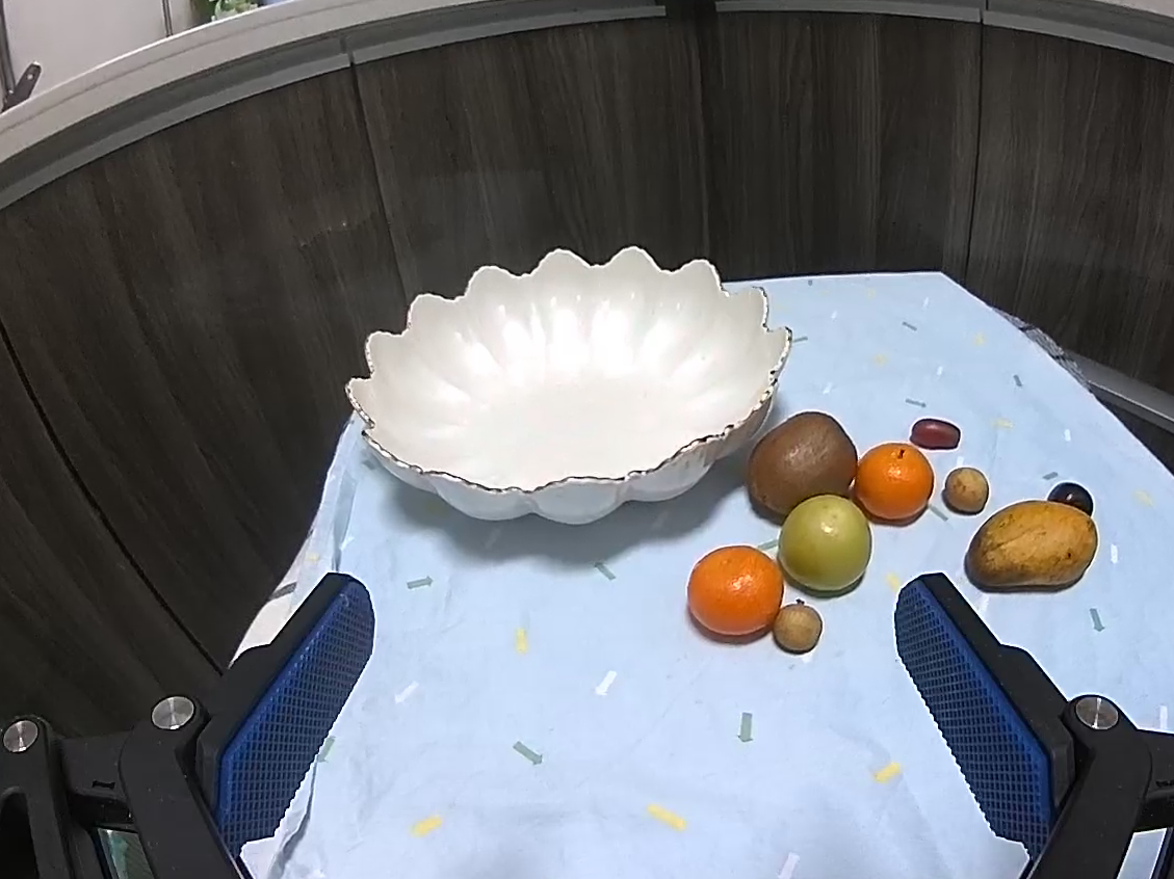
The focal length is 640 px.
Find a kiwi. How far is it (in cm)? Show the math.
Location: (806, 457)
Edges: (747, 482), (853, 443)
Apparent size = sqrt((853 - 747)**2 + (482 - 443)**2) = 113 px
Physical size ~ 6.4 cm
Distance = focal length * physical size / apparent size = 640 * 6.4 / 113 = 36.2 cm
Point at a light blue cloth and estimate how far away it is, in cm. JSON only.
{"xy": [528, 832], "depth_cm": 21.3}
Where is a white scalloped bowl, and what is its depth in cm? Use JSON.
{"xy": [564, 391], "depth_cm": 47.8}
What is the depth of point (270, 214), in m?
0.505
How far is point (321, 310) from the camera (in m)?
0.575
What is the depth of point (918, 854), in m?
0.184
